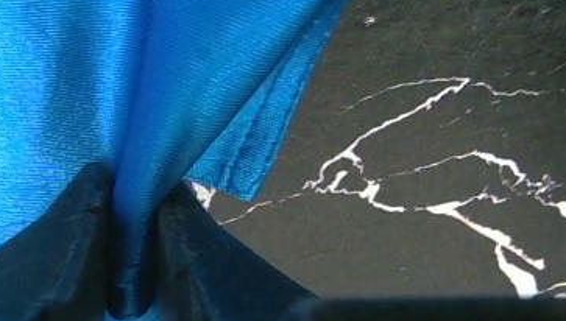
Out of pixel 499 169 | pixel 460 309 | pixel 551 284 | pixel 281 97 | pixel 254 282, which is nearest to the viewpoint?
pixel 460 309

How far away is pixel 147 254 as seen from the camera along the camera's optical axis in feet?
0.427

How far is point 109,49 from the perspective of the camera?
12.9 centimetres

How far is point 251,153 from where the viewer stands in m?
0.148

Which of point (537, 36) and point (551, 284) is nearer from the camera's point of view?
point (537, 36)

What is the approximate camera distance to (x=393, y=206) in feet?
0.547

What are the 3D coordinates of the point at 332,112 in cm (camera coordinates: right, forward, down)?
(1.0, 15.1, -1.1)

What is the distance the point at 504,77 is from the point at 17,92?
103 millimetres

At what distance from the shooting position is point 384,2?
14.1cm

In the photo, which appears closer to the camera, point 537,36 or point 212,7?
point 212,7

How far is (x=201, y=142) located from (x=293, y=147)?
1.09 inches

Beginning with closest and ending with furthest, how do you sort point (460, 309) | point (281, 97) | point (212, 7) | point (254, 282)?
point (460, 309) < point (254, 282) < point (212, 7) < point (281, 97)

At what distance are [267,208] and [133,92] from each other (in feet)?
0.147

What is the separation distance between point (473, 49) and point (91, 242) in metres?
0.093

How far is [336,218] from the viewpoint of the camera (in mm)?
165

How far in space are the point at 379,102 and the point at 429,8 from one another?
0.073 ft

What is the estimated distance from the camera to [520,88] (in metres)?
0.158

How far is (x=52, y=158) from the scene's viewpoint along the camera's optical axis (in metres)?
0.139

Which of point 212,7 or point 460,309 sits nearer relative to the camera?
point 460,309

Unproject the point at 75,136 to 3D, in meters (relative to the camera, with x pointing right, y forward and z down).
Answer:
(-0.043, 0.137, -0.005)

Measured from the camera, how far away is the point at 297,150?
154mm

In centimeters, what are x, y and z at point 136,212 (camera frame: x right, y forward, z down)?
(-2.8, 12.9, 1.0)
